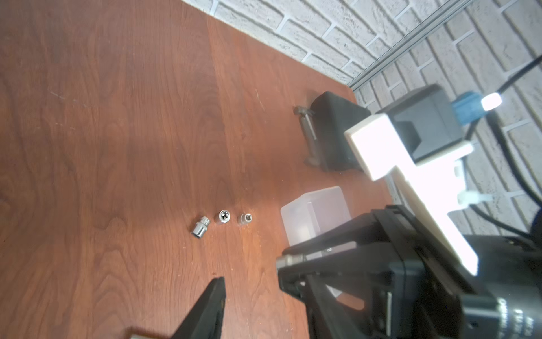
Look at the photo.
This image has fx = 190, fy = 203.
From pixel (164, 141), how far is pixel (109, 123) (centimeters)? 6.5 centimeters
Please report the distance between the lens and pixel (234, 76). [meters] 0.409 meters
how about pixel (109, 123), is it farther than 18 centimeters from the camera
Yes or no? yes
